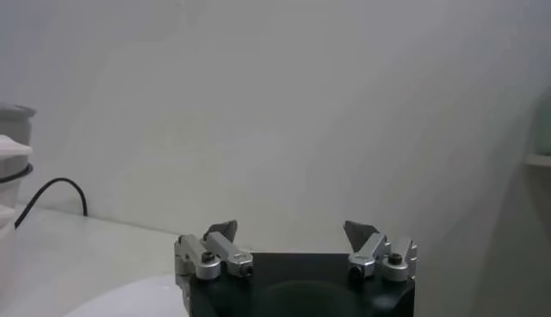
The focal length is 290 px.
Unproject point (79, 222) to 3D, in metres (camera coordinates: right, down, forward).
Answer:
(-0.403, 0.123, 0.573)

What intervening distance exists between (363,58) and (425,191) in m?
0.299

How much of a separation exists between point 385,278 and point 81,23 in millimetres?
735

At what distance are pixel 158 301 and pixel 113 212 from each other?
1.208 feet

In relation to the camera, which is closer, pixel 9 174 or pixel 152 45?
pixel 9 174

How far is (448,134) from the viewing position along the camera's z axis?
0.571 m

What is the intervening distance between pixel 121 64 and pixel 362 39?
499 millimetres

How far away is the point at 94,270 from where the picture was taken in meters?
0.407

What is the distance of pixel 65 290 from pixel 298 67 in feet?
1.685

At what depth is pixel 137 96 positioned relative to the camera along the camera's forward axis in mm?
600

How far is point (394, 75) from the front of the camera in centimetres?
56.6

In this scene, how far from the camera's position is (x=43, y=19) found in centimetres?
59.7

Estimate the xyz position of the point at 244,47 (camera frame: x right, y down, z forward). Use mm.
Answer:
(-68, -231, 577)

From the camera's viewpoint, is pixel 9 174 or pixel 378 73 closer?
pixel 9 174

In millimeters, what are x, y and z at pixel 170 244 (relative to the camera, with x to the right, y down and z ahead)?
(-202, 153, 528)

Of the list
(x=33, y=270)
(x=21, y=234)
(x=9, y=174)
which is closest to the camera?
(x=9, y=174)

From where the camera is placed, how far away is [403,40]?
0.558 metres

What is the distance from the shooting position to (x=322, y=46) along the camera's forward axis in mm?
568

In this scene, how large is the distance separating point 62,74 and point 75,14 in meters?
0.128

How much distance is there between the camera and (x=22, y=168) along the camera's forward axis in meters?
0.327

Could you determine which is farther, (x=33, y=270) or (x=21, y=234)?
(x=21, y=234)

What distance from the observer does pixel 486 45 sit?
55.1 centimetres

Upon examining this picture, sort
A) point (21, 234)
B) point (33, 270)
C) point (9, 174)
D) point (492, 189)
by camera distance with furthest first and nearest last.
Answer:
point (492, 189), point (21, 234), point (33, 270), point (9, 174)
